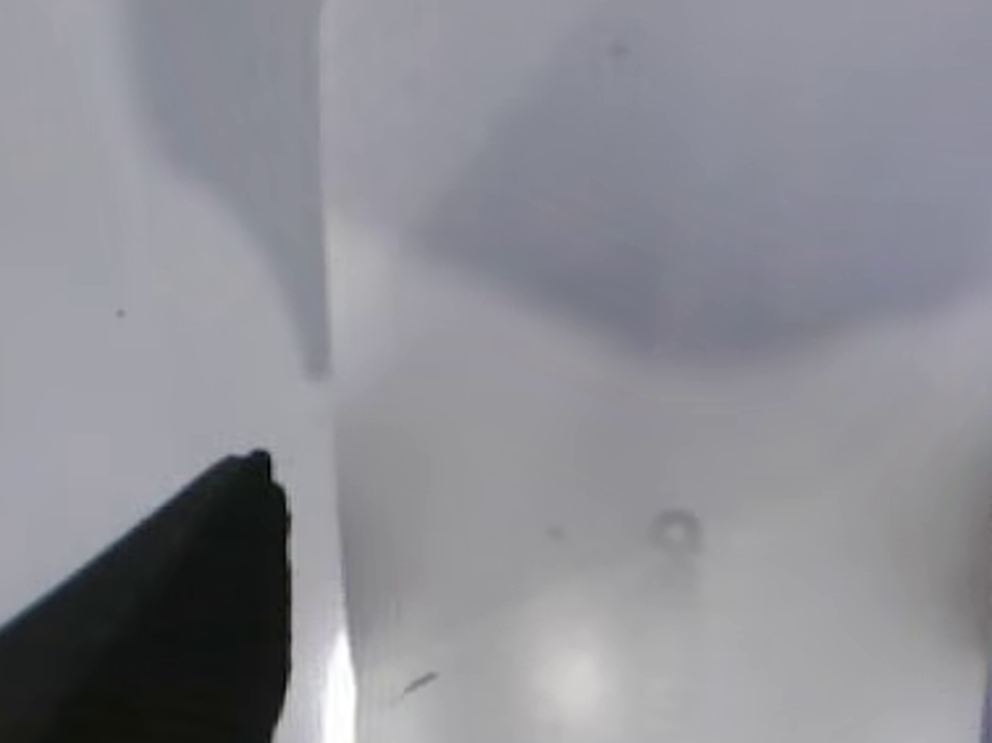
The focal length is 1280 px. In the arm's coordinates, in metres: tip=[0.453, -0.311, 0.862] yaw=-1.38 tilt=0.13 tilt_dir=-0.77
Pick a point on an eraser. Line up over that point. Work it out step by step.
Eraser: at (667, 358)
Where the gripper would land: (649, 528)
Error right in the image ~ 0.002 m
Error up in the image ~ 0.016 m
Image right, in the arm's axes = (cos(yaw), sin(yaw)) = (cos(-1.38), sin(-1.38)) = (0.190, -0.982)
Image up, in the arm's axes = (-sin(yaw), cos(yaw)) = (0.982, 0.190)
Move = error right * image right + error up * image up = 0.002 * (0.190, -0.982) + 0.016 * (0.982, 0.190) = (0.016, 0.001) m
Goal = tip + move = (0.453, -0.311) + (0.016, 0.001) = (0.469, -0.310) m
Distance to move = sqrt(0.016**2 + 0.001**2) = 0.016 m
Lined up before moving (within 0.02 m)? 0.016 < 0.02, so yes
